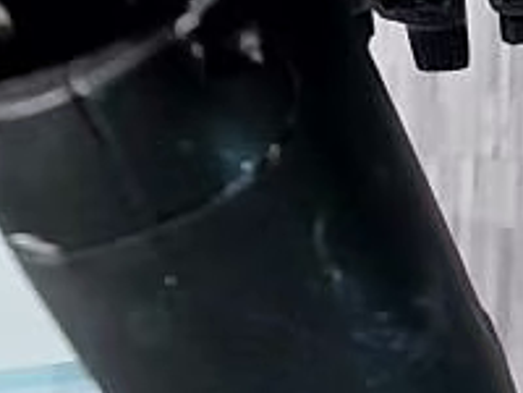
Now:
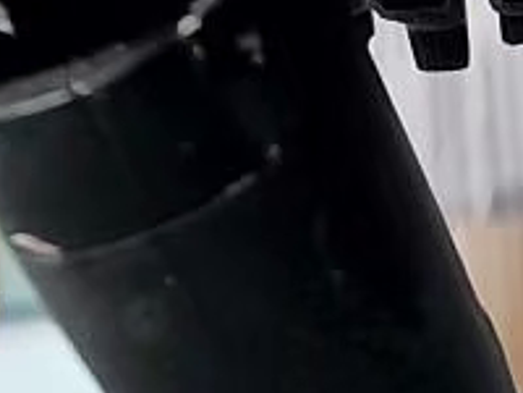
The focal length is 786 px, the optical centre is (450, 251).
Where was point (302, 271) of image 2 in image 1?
on the gripper
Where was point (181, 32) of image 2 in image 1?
on the gripper
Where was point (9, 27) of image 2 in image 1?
on the gripper
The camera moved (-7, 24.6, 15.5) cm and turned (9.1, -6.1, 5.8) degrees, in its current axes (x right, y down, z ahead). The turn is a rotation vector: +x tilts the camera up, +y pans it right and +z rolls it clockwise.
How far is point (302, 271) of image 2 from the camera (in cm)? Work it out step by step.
In image 1: it moves with the camera, so can't triangulate
Estimated depth ≈ 6.5 cm
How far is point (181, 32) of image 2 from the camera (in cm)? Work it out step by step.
In image 1: it moves with the camera, so can't triangulate
Estimated depth ≈ 5.5 cm
